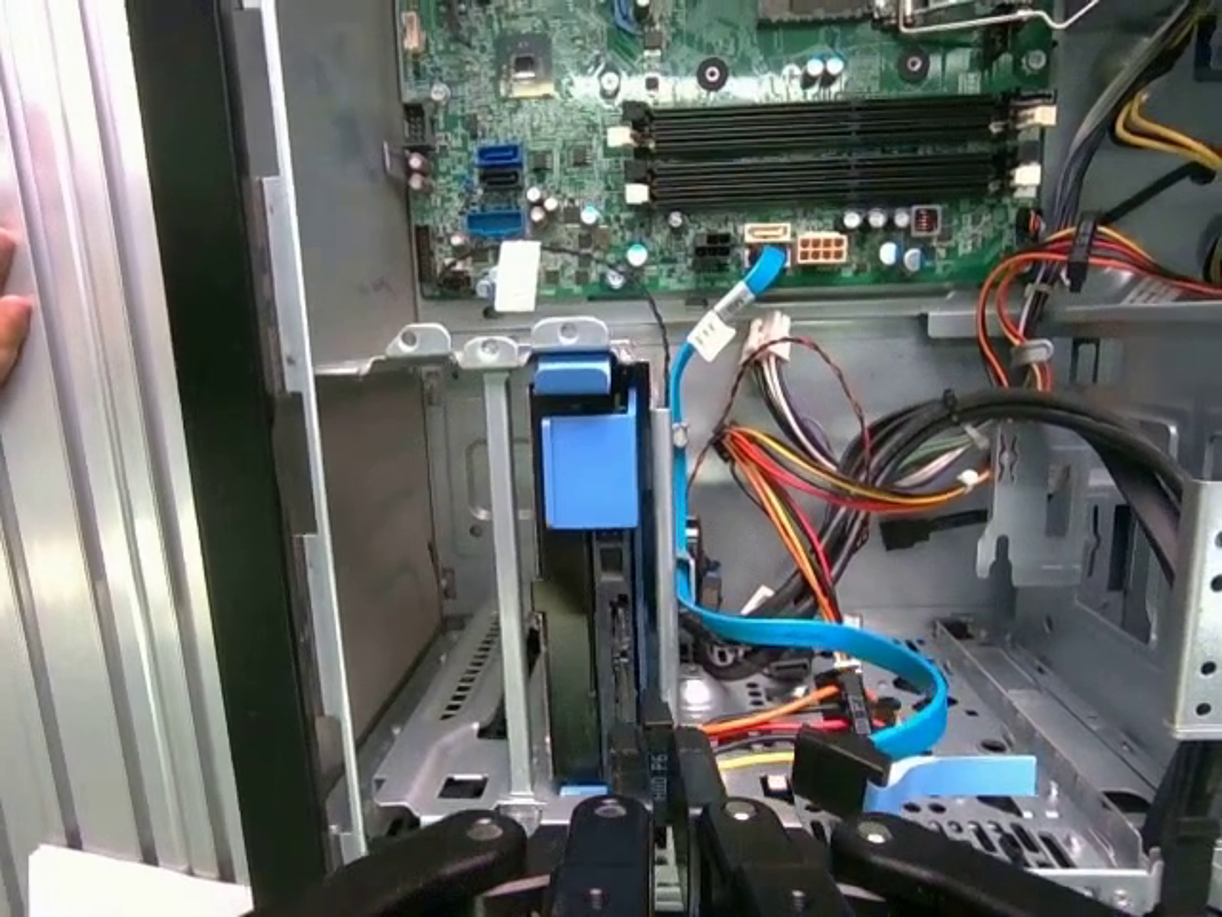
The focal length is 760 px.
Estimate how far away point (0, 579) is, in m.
0.36
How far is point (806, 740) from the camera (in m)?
0.14
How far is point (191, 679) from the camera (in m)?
0.37
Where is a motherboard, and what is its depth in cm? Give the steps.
Position in the image: (655, 138)
Opposite edges: (403, 149), (1041, 149)
Span in the image = 1041 - 403 = 638 px
Actual span: about 23.4 cm
Distance from the camera = focal length * actual span / span in the image = 760 * 23.4 / 638 = 27.9 cm
